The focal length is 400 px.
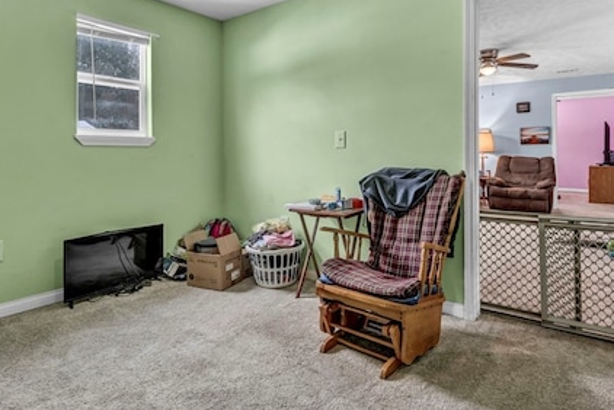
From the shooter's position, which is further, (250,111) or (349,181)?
(250,111)

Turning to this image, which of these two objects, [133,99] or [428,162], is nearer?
[428,162]

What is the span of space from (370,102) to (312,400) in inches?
78.0

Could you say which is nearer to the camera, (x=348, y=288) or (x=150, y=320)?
(x=348, y=288)

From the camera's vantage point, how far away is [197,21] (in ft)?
11.9

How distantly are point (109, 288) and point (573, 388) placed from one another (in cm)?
293

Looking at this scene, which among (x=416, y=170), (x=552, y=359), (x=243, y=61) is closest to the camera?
(x=552, y=359)

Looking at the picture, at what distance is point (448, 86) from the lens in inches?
98.8

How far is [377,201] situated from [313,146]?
0.91 metres

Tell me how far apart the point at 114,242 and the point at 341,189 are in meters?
1.77

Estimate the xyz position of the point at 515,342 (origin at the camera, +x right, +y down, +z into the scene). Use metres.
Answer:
(1.15, 0.74, 2.26)

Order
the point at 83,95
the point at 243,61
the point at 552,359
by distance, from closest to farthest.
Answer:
the point at 552,359
the point at 83,95
the point at 243,61

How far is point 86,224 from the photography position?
3.05 meters

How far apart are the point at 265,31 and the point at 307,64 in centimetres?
61

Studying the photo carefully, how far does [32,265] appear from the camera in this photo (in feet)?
9.20

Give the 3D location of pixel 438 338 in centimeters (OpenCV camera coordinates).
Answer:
(71, 71, 224)

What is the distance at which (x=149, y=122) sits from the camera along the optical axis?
3395 millimetres

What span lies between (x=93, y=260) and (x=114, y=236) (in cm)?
22

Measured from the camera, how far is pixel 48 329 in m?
2.50

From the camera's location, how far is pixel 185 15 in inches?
139

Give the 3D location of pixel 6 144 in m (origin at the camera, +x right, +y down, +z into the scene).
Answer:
(-1.91, -0.40, 2.59)

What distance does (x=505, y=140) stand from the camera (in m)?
7.66

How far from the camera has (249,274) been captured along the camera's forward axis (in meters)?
3.51
